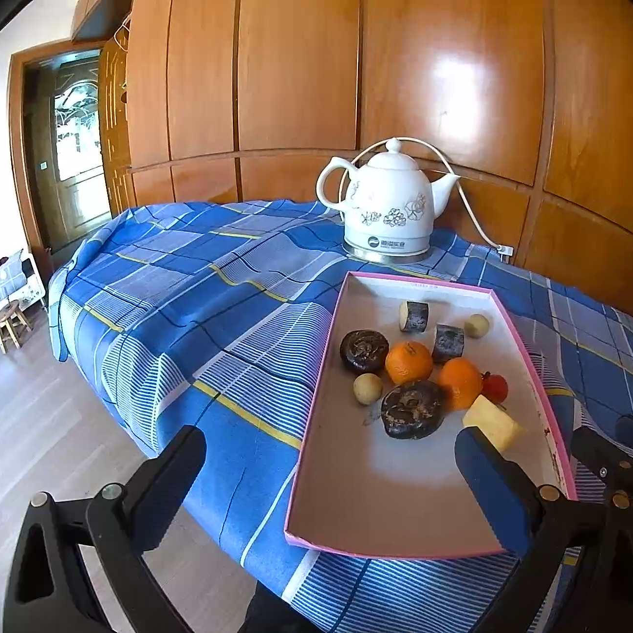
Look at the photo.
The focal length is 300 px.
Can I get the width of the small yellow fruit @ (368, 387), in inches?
0.9
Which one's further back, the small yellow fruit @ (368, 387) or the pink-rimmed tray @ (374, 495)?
small yellow fruit
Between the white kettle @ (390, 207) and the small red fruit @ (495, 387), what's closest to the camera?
small red fruit
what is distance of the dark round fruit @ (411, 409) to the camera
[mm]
195
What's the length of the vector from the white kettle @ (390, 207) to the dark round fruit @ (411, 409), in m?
0.321
